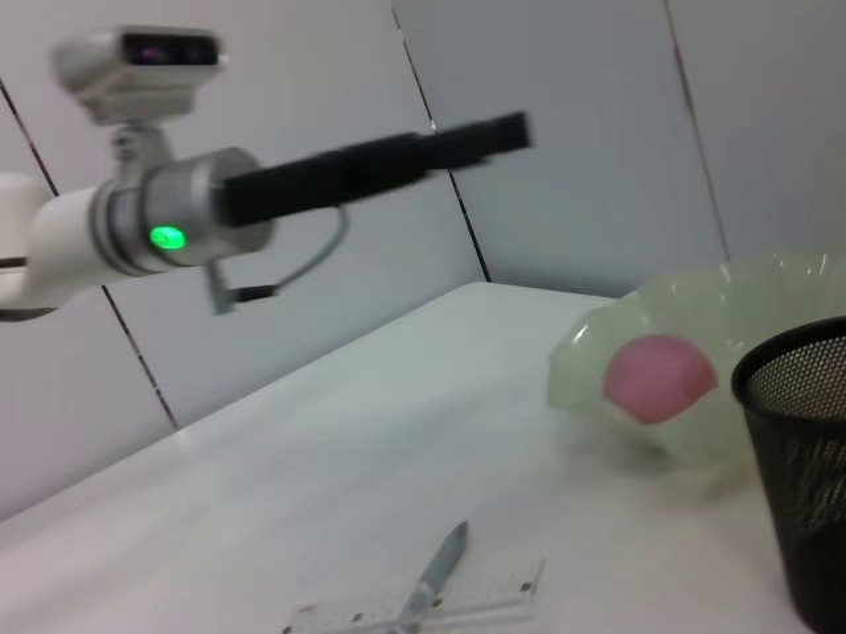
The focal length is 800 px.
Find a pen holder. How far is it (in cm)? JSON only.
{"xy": [807, 448], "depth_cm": 27.6}
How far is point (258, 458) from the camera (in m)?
0.686
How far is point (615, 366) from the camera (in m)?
0.477
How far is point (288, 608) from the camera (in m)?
0.462
